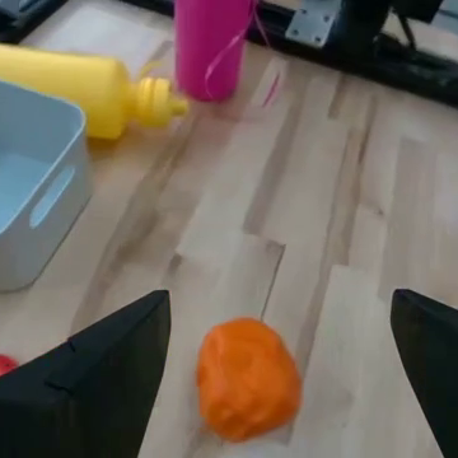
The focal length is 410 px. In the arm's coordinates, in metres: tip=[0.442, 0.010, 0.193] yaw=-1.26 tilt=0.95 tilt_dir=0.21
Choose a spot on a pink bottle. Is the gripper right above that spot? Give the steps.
Pink bottle: pixel (213, 20)
Where the gripper would land: (229, 412)
Offset right in the image ≈ -0.027 m
Offset up in the image ≈ 0.326 m
Image right, in the arm's axes = (cos(yaw), sin(yaw)) = (cos(-1.26), sin(-1.26)) = (0.306, -0.952)
Image up, in the arm's axes = (-sin(yaw), cos(yaw)) = (0.952, 0.306)
Move = offset right * image right + offset up * image up = -0.027 * (0.306, -0.952) + 0.326 * (0.952, 0.306) = (0.302, 0.125) m
Goal = tip + move = (0.442, 0.010) + (0.302, 0.125) = (0.744, 0.135) m
Length of the move = sqrt(0.302^2 + 0.125^2) = 0.327 m
Lined up (within 0.02 m)? 0.327 >= 0.02, so no
